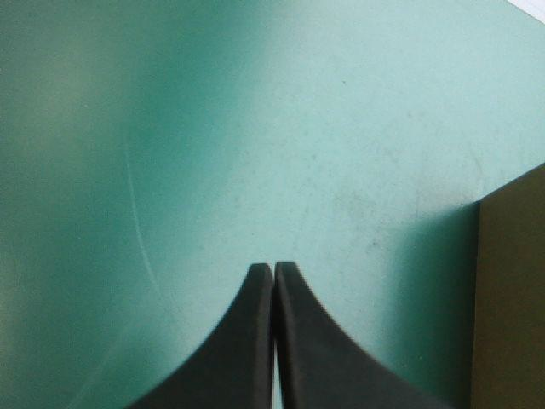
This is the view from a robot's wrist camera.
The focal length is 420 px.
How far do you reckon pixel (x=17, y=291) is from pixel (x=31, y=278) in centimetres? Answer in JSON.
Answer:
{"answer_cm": 0.9}
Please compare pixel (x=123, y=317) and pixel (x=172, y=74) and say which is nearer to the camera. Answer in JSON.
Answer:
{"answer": "pixel (x=123, y=317)"}
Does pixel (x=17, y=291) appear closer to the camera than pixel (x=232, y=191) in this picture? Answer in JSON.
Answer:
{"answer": true}
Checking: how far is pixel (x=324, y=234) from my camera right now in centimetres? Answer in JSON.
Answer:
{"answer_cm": 30.1}
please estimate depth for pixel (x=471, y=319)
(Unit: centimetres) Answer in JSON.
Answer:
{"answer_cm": 31.5}
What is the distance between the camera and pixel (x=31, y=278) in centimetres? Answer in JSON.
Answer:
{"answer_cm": 22.8}
